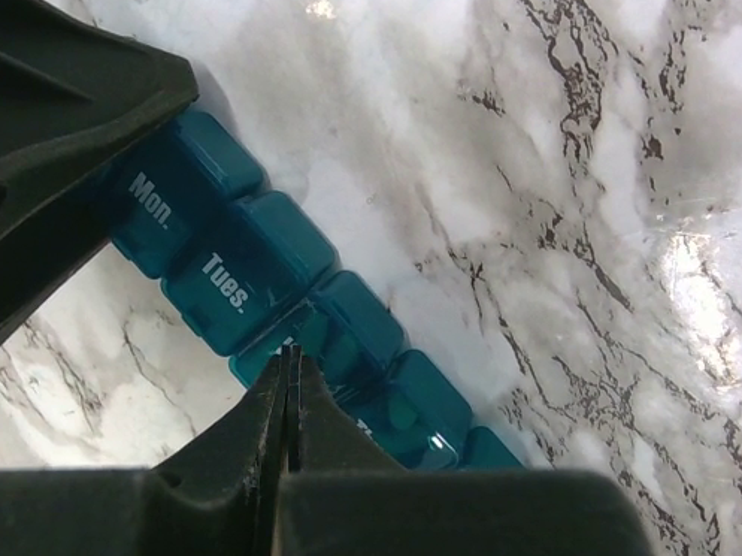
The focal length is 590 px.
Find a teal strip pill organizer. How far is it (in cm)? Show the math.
Location: (256, 281)
Edge pixels: (242, 381), (357, 276)
Apparent size = sqrt((357 - 242)^2 + (381 - 276)^2) = 156 px
Real size: about 4.2 cm
Distance = focal length * real size / apparent size = 590 * 4.2 / 156 = 15.9 cm
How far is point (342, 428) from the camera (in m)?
0.093
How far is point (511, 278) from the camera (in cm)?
14.6
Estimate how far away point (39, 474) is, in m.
0.034
